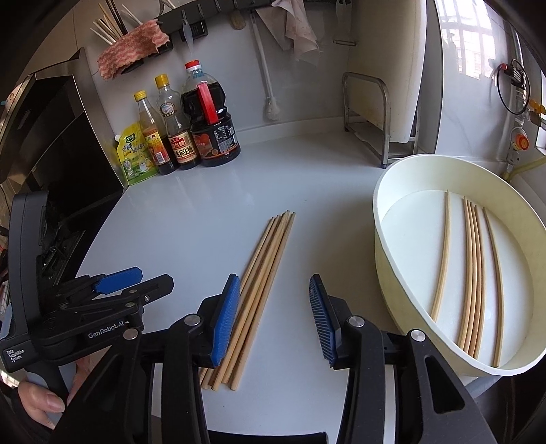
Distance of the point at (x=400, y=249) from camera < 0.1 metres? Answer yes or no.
No

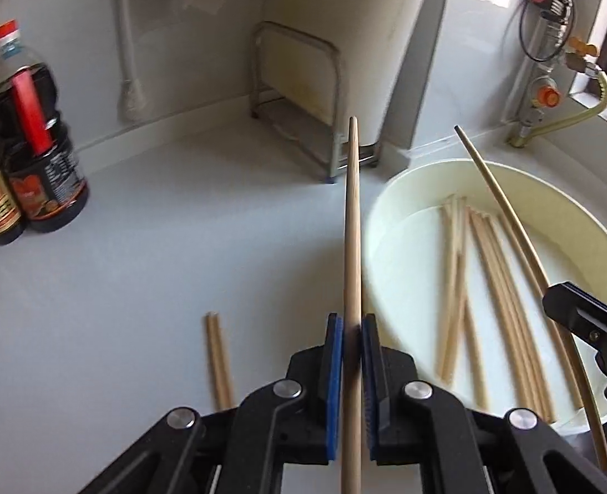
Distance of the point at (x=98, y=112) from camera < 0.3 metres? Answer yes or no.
No

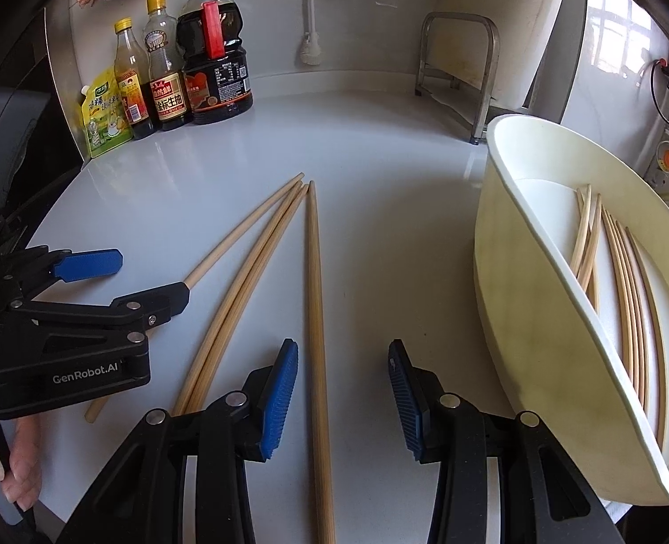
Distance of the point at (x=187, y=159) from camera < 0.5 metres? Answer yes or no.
Yes

